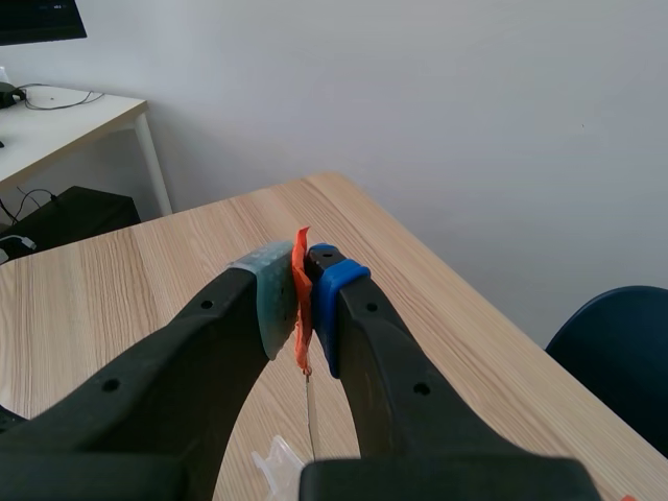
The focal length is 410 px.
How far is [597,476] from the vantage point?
15.31 inches

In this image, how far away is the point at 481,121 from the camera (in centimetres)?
86.9

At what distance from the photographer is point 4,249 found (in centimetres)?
103.9

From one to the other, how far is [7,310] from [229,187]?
77.0cm

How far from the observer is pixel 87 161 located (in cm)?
130.6

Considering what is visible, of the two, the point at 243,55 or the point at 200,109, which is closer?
the point at 243,55

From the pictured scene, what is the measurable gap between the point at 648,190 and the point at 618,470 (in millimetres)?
642

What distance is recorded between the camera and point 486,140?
0.889 m

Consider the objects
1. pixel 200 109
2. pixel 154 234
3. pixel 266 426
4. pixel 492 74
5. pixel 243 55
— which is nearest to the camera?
pixel 266 426

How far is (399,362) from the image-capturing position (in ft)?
0.235

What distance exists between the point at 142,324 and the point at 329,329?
499 millimetres

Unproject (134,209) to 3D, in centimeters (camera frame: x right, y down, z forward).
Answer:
(-64.7, -12.2, 127.3)

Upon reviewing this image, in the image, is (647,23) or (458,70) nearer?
(647,23)

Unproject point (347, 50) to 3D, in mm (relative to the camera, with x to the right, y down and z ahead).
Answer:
(14, -431, 886)

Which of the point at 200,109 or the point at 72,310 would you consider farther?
the point at 200,109

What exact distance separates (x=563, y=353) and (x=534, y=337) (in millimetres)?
657

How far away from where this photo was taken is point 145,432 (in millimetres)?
63

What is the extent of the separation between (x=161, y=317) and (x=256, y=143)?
69.1cm

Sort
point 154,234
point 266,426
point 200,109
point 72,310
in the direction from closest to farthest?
1. point 266,426
2. point 72,310
3. point 154,234
4. point 200,109

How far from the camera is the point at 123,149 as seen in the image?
1244 millimetres

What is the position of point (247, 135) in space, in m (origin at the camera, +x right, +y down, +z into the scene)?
(-0.252, -0.308, 1.110)

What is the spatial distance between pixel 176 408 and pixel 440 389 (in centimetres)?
4.5

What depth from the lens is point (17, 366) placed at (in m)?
0.474
